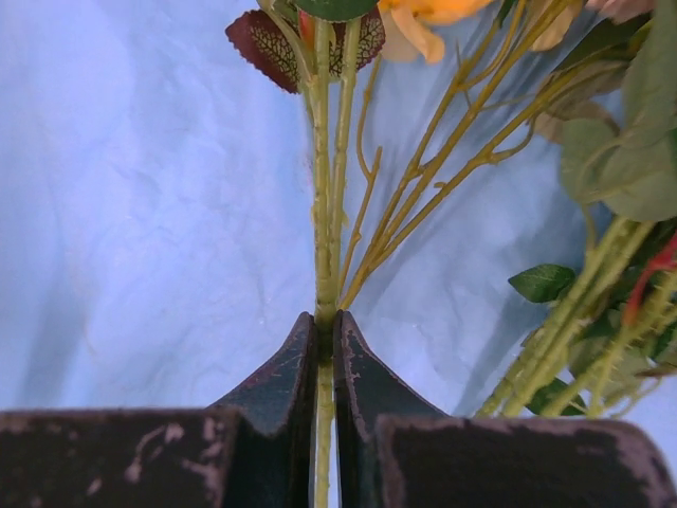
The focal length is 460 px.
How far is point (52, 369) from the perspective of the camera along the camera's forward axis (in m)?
0.248

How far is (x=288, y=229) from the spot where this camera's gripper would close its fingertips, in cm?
7.5

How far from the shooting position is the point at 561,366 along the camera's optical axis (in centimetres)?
18.1

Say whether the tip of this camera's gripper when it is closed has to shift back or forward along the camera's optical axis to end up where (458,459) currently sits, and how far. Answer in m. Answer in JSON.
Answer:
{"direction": "back", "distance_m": 0.118}

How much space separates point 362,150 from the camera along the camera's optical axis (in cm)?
20.1

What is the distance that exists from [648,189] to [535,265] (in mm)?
64

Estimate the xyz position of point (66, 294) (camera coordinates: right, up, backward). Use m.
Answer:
(-0.144, -0.021, -0.240)

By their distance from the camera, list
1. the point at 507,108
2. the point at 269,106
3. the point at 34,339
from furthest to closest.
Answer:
the point at 34,339 > the point at 269,106 > the point at 507,108

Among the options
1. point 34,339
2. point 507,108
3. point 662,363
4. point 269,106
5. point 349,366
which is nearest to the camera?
point 349,366

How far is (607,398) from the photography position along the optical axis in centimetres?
18.3

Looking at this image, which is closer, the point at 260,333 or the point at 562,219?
the point at 562,219

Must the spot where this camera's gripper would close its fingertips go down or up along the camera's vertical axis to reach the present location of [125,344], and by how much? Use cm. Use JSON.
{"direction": "down", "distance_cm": 2.6}

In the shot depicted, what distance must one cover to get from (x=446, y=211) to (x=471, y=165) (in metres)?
0.022

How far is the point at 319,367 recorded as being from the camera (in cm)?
10.4

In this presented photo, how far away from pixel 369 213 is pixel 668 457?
0.569 ft

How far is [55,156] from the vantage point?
229 millimetres

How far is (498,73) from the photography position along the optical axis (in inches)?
7.13

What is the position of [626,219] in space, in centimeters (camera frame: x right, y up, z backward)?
(9.9, 1.2, -15.5)

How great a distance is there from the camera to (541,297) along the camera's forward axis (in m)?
0.190

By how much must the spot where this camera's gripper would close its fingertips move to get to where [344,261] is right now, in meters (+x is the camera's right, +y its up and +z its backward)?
(0.006, 0.018, -0.060)

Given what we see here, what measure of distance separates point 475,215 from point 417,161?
3.5cm

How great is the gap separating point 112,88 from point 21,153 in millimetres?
62

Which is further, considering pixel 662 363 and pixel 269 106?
pixel 269 106

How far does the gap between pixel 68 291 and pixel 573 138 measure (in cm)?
25.0

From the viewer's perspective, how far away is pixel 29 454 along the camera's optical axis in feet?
0.101

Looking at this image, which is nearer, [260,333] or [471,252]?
[471,252]

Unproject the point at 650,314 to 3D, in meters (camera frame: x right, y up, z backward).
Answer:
(0.107, -0.021, -0.155)
